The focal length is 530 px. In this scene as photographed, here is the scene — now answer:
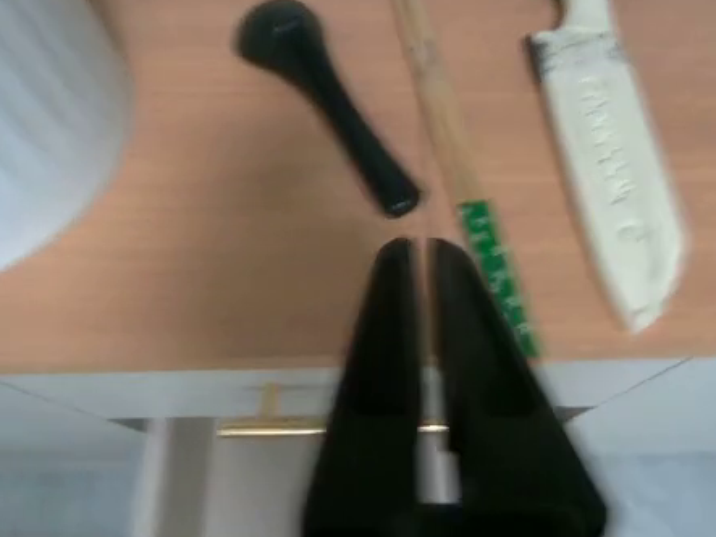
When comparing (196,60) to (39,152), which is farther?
(196,60)

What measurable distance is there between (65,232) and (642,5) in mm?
343

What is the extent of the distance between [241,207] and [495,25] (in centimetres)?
18.2

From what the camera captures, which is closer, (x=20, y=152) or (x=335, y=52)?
(x=20, y=152)

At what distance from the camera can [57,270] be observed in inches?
9.71

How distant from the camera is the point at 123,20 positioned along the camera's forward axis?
0.976ft

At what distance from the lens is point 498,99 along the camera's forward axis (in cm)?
28.7

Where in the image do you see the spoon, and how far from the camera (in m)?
(327, 101), 0.276 m

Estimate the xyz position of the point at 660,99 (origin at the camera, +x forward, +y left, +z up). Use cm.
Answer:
(28.5, -16.9, 9.4)

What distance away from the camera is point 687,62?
0.963ft

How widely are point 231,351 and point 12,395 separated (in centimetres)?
18.0

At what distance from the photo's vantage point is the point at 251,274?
246 millimetres

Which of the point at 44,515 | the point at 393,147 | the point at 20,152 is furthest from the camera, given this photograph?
the point at 44,515

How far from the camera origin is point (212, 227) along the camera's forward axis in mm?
257

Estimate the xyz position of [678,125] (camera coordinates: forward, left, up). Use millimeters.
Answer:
(279, -175, 78)

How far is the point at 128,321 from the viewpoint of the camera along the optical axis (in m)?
0.237

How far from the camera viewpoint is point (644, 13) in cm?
30.6

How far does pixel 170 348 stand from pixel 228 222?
6.5 centimetres
